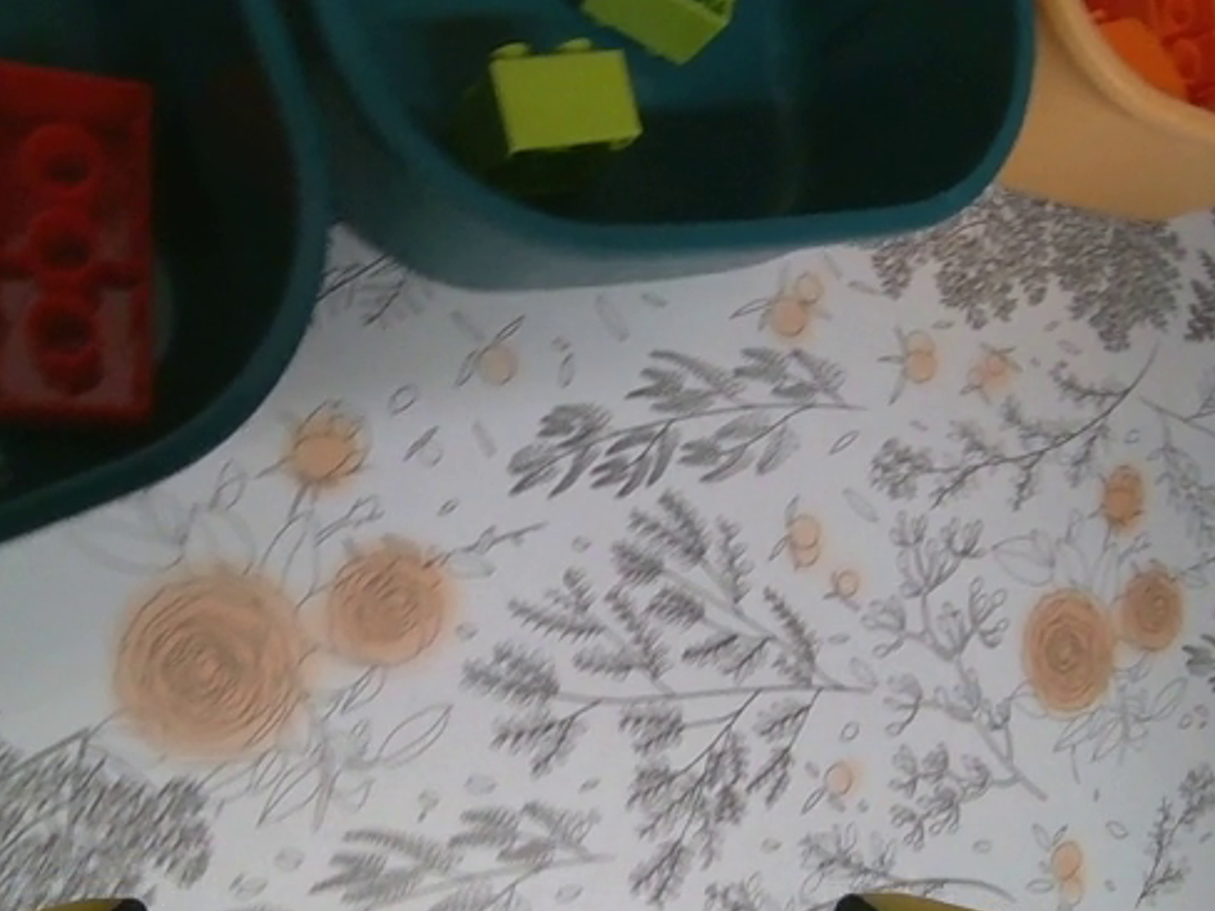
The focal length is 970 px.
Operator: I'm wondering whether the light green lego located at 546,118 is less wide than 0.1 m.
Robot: Yes
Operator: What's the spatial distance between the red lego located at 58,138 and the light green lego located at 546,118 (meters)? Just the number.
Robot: 0.098
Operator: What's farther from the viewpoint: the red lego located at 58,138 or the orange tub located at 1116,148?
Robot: orange tub
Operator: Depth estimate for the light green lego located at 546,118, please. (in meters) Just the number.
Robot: 0.206
